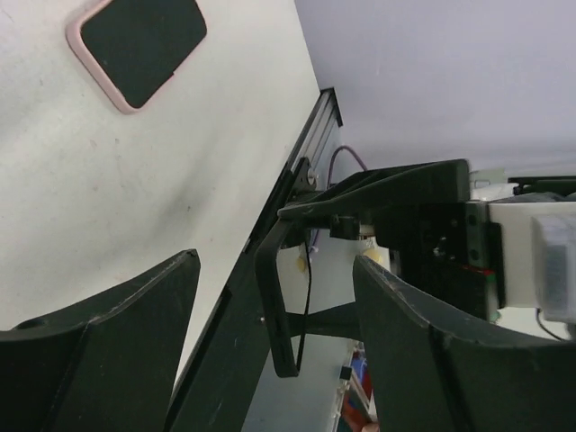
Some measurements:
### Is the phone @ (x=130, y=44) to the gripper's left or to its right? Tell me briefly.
To grasp the phone @ (x=130, y=44), the jaws have to slide left.

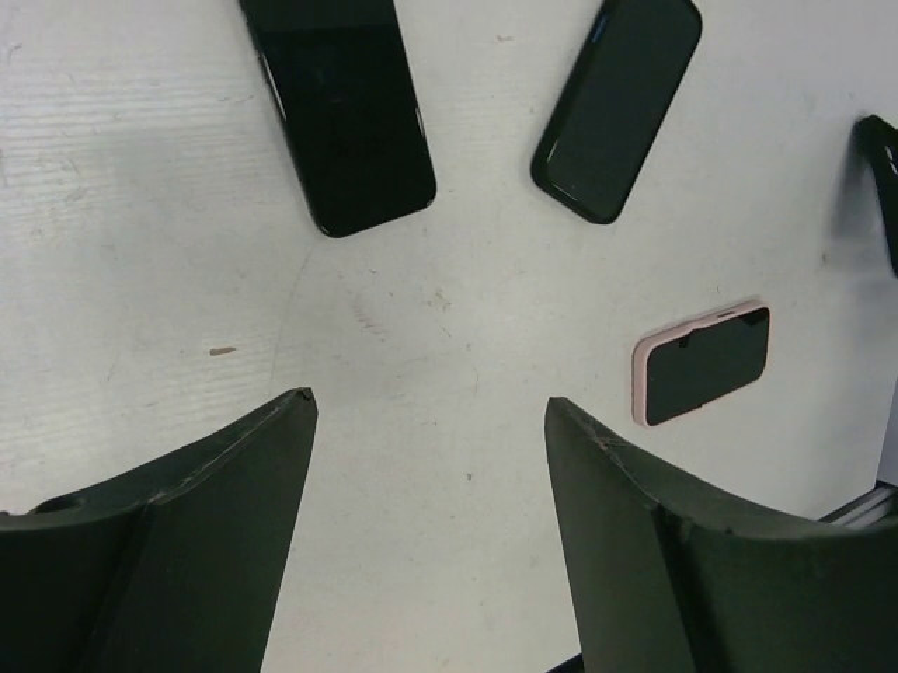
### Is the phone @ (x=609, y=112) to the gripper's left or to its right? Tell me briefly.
To grasp the phone @ (x=609, y=112), the jaws have to slide right.

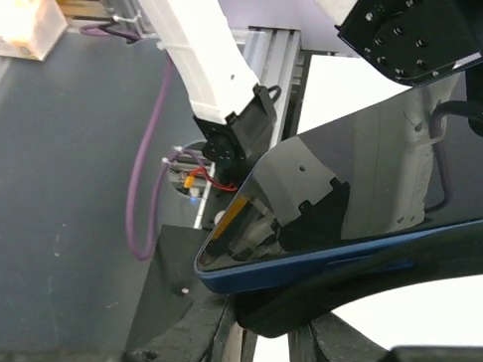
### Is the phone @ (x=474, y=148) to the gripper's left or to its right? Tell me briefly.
To grasp the phone @ (x=474, y=148), the jaws have to slide right.

